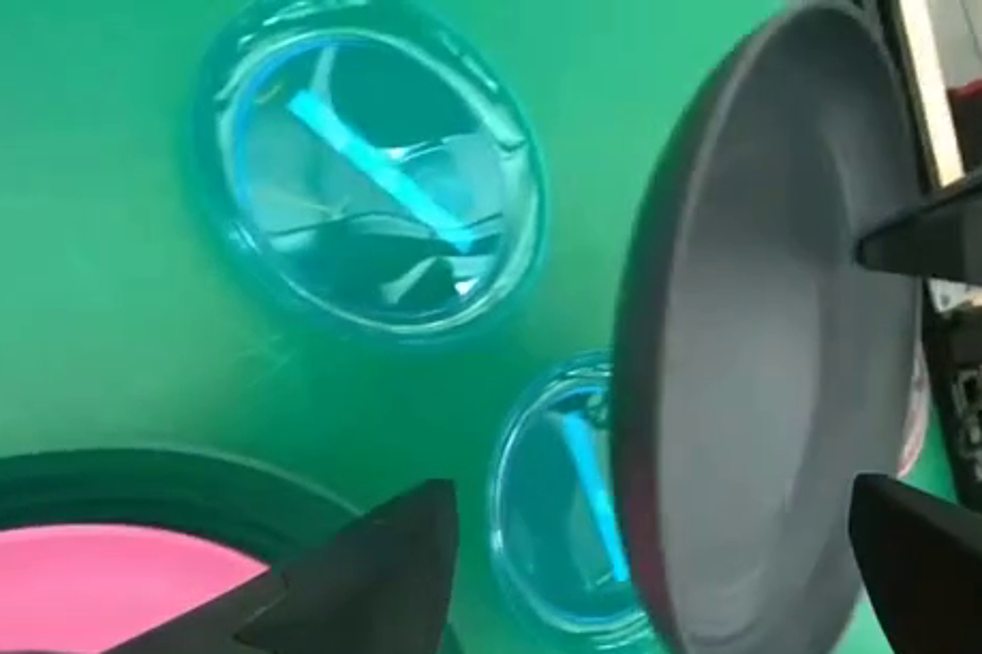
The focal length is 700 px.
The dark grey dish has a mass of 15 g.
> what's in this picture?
A wrist camera view of a green surface with a tilted dark grey dish, two clear blue-tinted round items with bright blue strips, and a pink round item in a dark green one.
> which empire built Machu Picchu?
Machu Picchu was built by the Inca Empire.
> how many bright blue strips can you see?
Two
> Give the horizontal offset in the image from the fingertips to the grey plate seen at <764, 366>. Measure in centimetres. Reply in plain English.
5.1 cm right to line up with the grey plate seen at <764, 366>.
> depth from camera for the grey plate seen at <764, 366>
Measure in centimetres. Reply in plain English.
Somewhere near 23.9 cm.
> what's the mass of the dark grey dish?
The dark grey dish has a mass of 15 g.
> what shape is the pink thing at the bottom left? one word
Round
